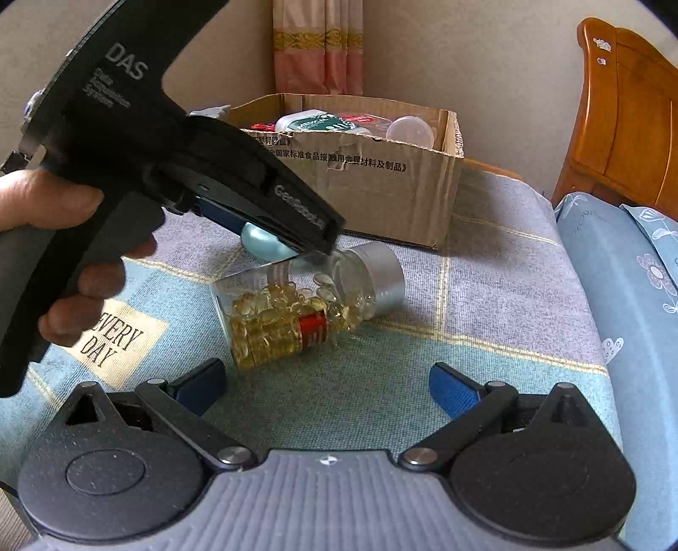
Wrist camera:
**Question:** Camera-to-spot at (382, 400) range? Measure in inches.
**Answer:** 5.7

**Question:** How far off is the spot at (143, 360) from whoever took this picture? Measure in inches.
**Answer:** 6.1

**Question:** Distance, the spot at (382, 400) to the spot at (143, 360)? Measure in inches.
**Answer:** 5.2

**Question:** Which has the larger distance to the camera, the spot at (244, 182) or the spot at (150, 82)?
**Answer:** spot at (244, 182)

